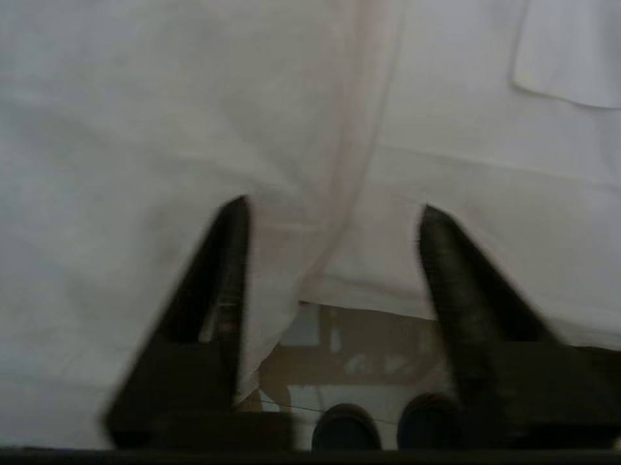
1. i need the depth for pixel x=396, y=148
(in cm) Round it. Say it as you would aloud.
sixteen centimetres
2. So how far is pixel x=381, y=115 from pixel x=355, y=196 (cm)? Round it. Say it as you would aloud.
three centimetres
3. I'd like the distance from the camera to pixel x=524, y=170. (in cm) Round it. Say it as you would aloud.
sixteen centimetres
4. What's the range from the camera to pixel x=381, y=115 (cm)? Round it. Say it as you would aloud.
fifteen centimetres
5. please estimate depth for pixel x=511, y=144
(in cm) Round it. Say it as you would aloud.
sixteen centimetres
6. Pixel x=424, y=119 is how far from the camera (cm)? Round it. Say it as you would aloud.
sixteen centimetres
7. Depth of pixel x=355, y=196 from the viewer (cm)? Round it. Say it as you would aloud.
sixteen centimetres
